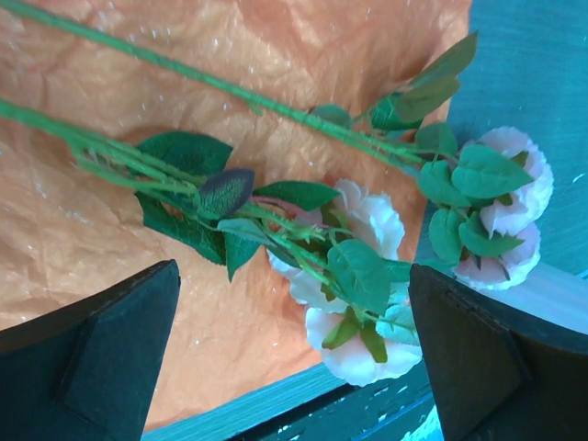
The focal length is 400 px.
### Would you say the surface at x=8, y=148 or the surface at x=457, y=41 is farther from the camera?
the surface at x=457, y=41

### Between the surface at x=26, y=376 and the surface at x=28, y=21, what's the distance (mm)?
about 129 mm

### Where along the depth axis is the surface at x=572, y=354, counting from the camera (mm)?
about 62 mm

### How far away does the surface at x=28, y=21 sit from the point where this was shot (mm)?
about 139 mm

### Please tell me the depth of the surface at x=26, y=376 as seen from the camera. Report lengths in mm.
about 66 mm

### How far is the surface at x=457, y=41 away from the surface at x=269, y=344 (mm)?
about 236 mm

